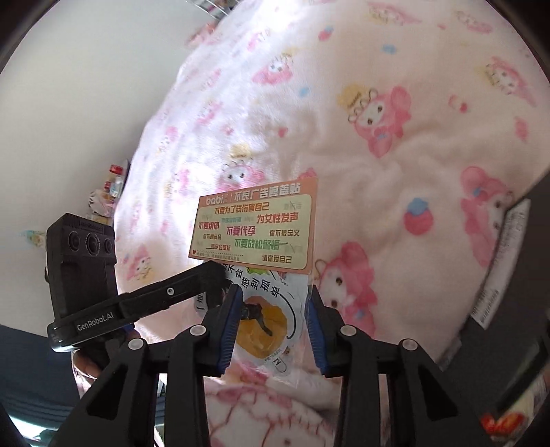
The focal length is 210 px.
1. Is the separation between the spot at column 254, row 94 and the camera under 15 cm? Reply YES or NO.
NO
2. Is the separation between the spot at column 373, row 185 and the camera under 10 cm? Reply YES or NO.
NO
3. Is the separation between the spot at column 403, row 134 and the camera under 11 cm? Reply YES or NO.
NO
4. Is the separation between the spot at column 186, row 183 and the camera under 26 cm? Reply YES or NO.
NO
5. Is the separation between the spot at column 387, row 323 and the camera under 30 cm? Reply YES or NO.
YES
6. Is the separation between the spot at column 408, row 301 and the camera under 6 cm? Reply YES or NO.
NO
